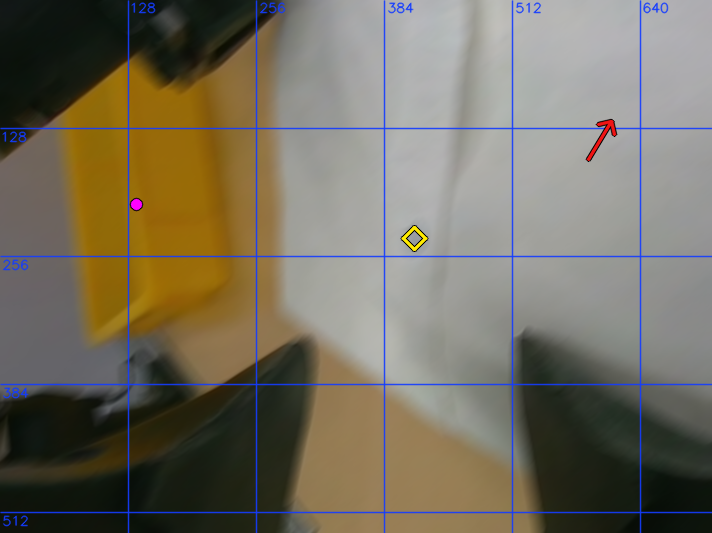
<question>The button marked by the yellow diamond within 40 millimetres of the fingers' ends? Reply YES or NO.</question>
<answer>NO</answer>
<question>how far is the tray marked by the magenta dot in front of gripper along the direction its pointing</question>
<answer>Around 199 millimetres</answer>
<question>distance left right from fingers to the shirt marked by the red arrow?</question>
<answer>Right by 56 millimetres</answer>
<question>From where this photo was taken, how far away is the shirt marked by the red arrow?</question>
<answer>Around 155 millimetres</answer>
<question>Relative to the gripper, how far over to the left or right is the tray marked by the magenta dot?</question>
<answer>Left by 196 millimetres</answer>
